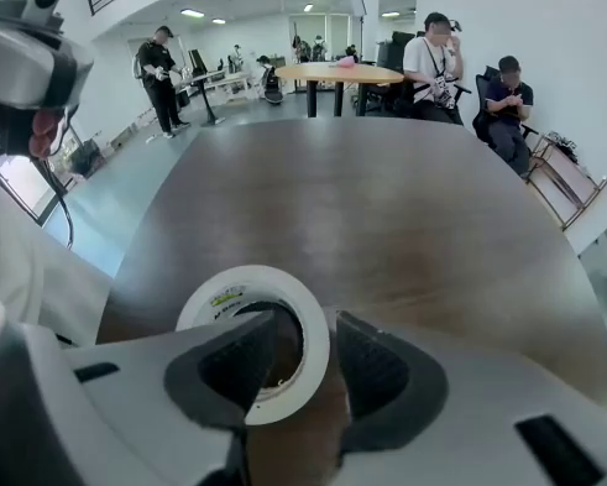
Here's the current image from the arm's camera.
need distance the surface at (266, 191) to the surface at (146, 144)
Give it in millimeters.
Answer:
3902 millimeters
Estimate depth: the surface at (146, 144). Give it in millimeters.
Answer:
2475 millimeters
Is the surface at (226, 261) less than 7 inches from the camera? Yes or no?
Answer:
no
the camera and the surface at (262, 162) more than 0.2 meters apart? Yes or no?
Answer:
yes
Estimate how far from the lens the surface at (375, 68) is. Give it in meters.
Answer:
1.100 meters
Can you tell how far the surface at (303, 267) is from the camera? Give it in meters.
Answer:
0.210 meters
